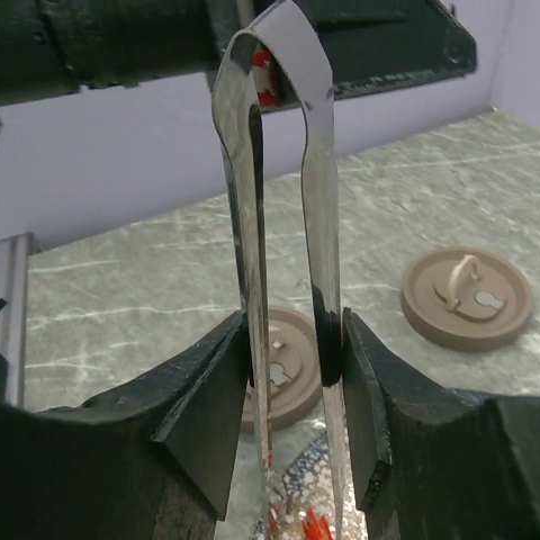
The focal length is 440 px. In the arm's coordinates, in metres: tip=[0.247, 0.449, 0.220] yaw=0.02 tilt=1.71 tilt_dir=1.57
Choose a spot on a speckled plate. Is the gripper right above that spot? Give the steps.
Speckled plate: at (307, 478)
Spot straight below the gripper: (329, 522)
Gap right in the picture ≈ -0.013 m
Gap up in the picture ≈ 0.027 m
Picture right, in the arm's axes = (cos(yaw), sin(yaw)) = (cos(0.02), sin(0.02)) = (1.000, 0.020)
Picture up, in the arm's axes = (-sin(yaw), cos(yaw)) = (-0.020, 1.000)
Move = gap right × picture right + gap up × picture up = -0.013 × (1.000, 0.020) + 0.027 × (-0.020, 1.000) = (-0.014, 0.027) m
New position = tip + move = (0.247, 0.449) + (-0.014, 0.027) = (0.233, 0.476) m
Distance to move = √((-0.014)² + 0.027²) = 0.030 m
Lined up (within 0.02 m)? 0.030 ≥ 0.02, so no
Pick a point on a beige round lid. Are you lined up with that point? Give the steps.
Beige round lid: at (467, 300)
Spot straight below the gripper: (329, 522)
Gap right in the picture ≈ 0.131 m
Gap up in the picture ≈ 0.177 m
Picture right, in the arm's axes = (cos(yaw), sin(yaw)) = (cos(0.02), sin(0.02)) = (1.000, 0.020)
Picture up, in the arm's axes = (-sin(yaw), cos(yaw)) = (-0.020, 1.000)
Move = gap right × picture right + gap up × picture up = 0.131 × (1.000, 0.020) + 0.177 × (-0.020, 1.000) = (0.127, 0.180) m
New position = tip + move = (0.247, 0.449) + (0.127, 0.180) = (0.374, 0.629) m
Distance to move = √(0.127² + 0.180²) = 0.220 m
Lined up (within 0.02 m)? 0.220 ≥ 0.02, so no
